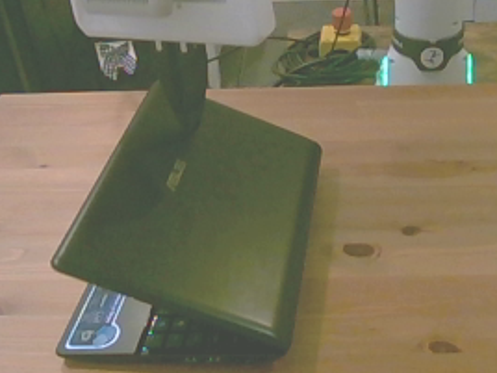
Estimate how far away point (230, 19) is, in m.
0.632
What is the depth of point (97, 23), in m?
0.691
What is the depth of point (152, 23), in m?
0.665
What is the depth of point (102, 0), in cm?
67.6
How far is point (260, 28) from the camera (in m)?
0.629
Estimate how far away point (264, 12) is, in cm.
63.2
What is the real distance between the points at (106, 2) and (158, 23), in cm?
5.7
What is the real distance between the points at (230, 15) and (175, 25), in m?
0.060
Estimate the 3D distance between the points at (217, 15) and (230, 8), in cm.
1.6
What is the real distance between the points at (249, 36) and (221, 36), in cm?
2.8
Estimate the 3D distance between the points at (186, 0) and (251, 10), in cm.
6.4
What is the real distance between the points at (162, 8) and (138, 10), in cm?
2.7
